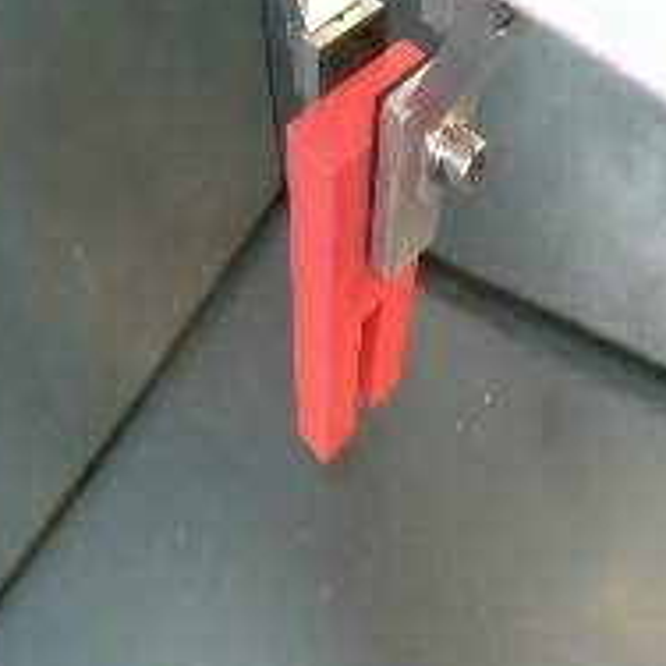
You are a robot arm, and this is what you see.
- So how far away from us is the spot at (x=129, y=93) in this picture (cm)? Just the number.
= 24.8
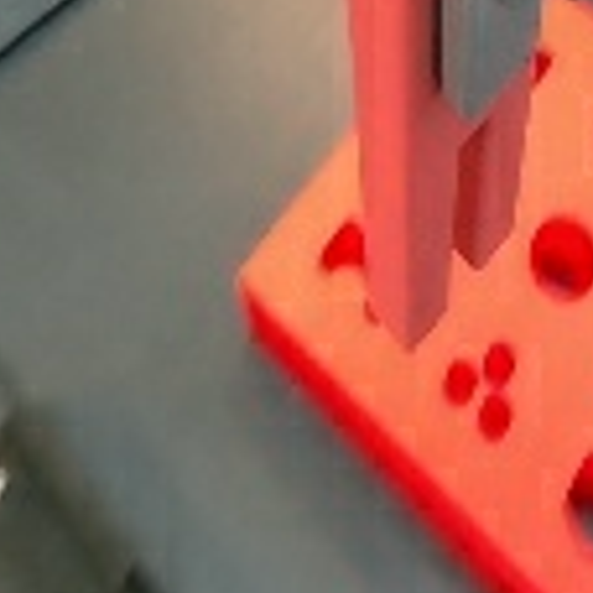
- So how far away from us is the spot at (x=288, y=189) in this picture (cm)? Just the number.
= 48.7
